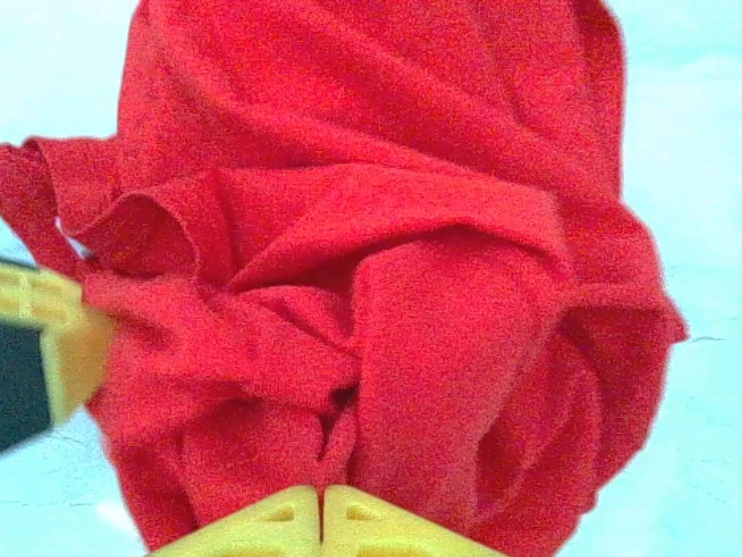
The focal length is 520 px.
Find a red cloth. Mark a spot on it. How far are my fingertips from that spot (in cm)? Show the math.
Where the fingertips would meet: pixel (320, 515), depth ≈ 9.3 cm
Red cloth: pixel (376, 267), depth ≈ 12.7 cm
Forward = object depth - fingertip depth = 12.7 - 9.3 = 3.4 cm
Right of the fingertips ≈ 1.4 cm
Down from the fingertips ≈ -4.8 cm
Total distance = √(forward² + right² + down²) = √(3.4² + 1.4² + (-4.8)²) = 6.0 cm
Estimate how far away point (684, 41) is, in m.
0.250
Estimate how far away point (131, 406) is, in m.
0.141
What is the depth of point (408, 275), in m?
0.128
